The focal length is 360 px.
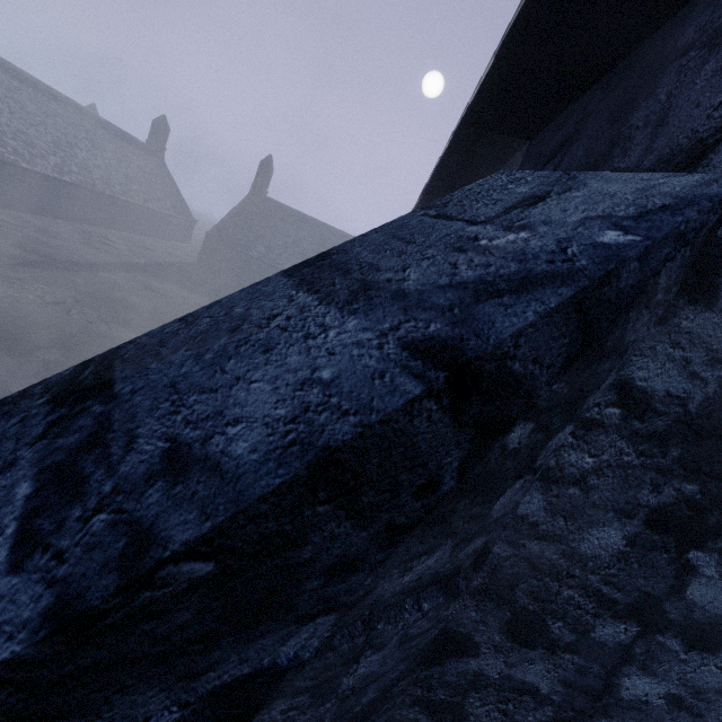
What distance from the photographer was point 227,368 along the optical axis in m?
0.68

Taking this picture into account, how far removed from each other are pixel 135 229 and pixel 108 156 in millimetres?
6637

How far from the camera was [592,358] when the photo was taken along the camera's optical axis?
807mm

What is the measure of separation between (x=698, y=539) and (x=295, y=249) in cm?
3920

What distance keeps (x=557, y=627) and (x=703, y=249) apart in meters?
1.18

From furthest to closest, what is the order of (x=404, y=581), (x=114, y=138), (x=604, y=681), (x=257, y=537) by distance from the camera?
(x=114, y=138) > (x=604, y=681) > (x=404, y=581) > (x=257, y=537)

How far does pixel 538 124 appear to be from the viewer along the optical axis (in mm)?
2418

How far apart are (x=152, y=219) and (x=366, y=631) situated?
47.4 m

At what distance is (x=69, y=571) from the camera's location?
0.42 metres

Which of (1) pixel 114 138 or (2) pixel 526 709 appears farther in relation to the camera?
(1) pixel 114 138

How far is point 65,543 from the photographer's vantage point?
0.45 meters

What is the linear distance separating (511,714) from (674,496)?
3.09 feet

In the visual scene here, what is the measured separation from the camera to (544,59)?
1806mm

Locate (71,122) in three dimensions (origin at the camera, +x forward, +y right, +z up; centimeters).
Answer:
(3111, -2494, 2056)

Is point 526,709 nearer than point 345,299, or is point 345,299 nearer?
point 345,299

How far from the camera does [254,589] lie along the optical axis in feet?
1.76

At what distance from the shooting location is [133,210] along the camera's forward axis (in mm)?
35906

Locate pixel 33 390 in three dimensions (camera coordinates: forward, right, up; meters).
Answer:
(0.81, -0.74, -0.07)

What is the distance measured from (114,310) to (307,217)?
29.4 meters

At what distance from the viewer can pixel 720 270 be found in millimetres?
916

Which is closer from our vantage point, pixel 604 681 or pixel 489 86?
pixel 604 681

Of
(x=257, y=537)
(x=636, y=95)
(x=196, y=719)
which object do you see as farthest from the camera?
(x=636, y=95)

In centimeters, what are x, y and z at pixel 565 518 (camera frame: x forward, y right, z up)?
(108, 61, -47)
